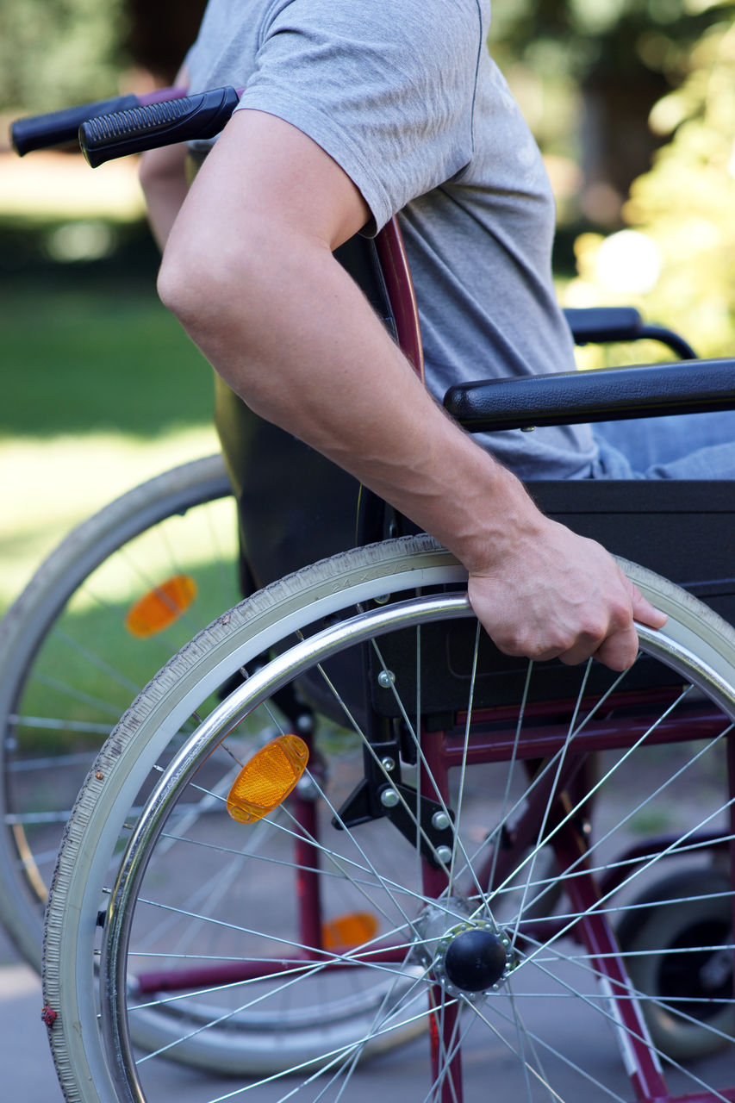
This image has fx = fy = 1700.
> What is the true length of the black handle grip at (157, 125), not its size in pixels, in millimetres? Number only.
106
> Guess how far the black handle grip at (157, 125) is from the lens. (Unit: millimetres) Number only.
1100
